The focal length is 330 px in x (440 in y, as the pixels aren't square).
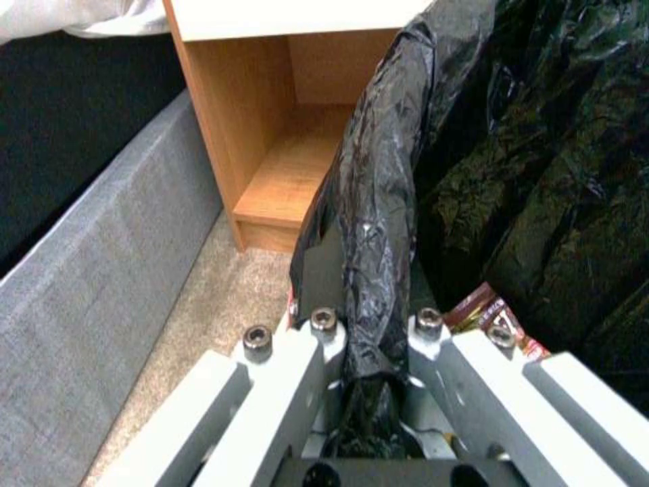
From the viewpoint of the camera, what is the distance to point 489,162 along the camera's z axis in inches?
7.02

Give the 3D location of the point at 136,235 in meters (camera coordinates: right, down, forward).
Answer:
(-0.265, -0.007, 0.466)

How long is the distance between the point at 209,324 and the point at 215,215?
19.4 centimetres

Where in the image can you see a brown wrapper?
(493,318)

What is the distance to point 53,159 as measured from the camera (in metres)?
0.391

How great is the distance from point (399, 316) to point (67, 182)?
18.72 inches

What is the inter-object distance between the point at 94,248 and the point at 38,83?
0.486 ft

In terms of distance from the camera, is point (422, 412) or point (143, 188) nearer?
point (422, 412)

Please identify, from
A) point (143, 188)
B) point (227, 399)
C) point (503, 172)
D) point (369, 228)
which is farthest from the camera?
point (143, 188)

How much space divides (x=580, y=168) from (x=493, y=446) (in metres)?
0.157

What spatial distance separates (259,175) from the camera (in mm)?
613

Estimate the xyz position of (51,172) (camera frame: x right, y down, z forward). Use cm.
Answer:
(-32.6, -6.2, 39.0)

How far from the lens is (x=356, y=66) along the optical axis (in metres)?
0.710

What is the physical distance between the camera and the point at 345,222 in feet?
0.367

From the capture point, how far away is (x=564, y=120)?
0.168 m

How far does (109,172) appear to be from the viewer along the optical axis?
45.7 cm

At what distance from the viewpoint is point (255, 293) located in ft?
1.798

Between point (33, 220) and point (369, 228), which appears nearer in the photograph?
point (369, 228)
